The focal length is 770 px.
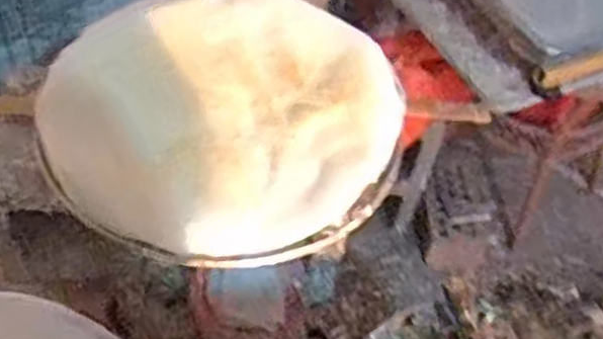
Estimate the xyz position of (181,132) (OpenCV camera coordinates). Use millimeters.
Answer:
(-122, -38, 777)

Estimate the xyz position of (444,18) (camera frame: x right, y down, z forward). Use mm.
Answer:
(238, -255, 1373)

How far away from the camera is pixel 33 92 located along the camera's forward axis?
0.826 m

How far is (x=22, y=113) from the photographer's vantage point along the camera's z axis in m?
0.802

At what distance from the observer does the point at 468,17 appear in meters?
1.344

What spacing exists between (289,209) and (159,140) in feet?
0.489

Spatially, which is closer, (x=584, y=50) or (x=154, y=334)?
(x=154, y=334)

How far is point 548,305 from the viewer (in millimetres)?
746

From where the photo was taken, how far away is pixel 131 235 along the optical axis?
705 mm

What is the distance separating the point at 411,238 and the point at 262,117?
103.5 centimetres

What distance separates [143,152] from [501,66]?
0.736 metres

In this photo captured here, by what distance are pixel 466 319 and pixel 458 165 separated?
1027 mm

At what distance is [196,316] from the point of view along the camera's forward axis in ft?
2.764

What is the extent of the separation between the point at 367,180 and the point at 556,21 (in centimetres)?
60.6

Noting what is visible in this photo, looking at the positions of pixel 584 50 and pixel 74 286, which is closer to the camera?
pixel 74 286

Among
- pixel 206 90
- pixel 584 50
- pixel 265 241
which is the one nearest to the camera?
pixel 265 241

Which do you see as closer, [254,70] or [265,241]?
[265,241]

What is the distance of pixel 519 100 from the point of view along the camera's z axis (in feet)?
4.280

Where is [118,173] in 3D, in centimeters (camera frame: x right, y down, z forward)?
(-17.8, 0.4, 73.9)

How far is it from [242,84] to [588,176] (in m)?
1.350

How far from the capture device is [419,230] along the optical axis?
1.772m

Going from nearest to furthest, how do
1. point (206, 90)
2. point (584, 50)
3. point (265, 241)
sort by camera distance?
point (265, 241) → point (206, 90) → point (584, 50)

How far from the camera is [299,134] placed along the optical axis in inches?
31.34
